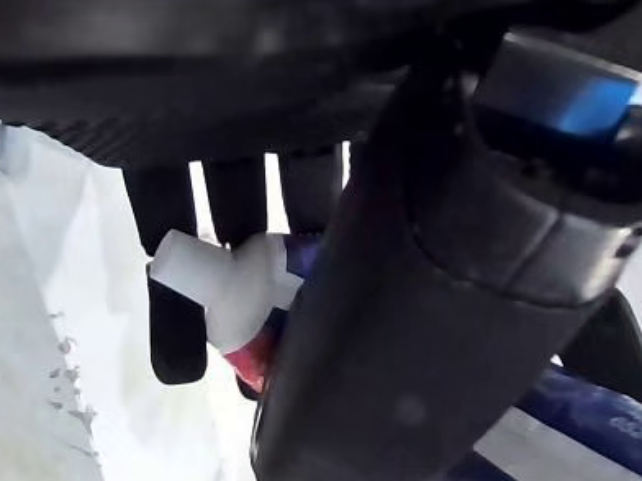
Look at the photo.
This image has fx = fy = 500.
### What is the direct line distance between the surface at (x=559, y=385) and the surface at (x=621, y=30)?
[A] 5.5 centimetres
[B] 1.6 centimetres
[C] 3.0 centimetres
A

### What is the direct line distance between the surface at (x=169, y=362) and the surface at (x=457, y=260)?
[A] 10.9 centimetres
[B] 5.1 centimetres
A

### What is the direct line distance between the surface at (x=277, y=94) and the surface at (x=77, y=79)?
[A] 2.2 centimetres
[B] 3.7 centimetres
A

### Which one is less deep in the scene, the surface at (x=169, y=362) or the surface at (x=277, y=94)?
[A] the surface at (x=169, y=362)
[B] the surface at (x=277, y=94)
B

